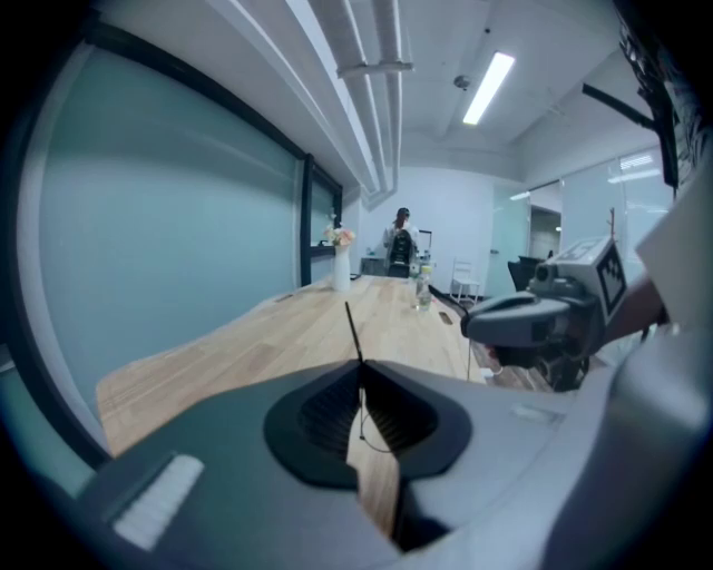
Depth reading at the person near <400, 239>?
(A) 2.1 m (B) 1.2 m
(A) 2.1 m
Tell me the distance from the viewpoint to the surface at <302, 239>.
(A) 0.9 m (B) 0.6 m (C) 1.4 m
(C) 1.4 m
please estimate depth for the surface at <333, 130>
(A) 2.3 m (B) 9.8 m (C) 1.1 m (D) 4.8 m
(C) 1.1 m
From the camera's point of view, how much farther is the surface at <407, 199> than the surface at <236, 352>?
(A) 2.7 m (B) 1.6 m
(A) 2.7 m
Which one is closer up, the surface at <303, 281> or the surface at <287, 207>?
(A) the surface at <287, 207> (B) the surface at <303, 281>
(A) the surface at <287, 207>
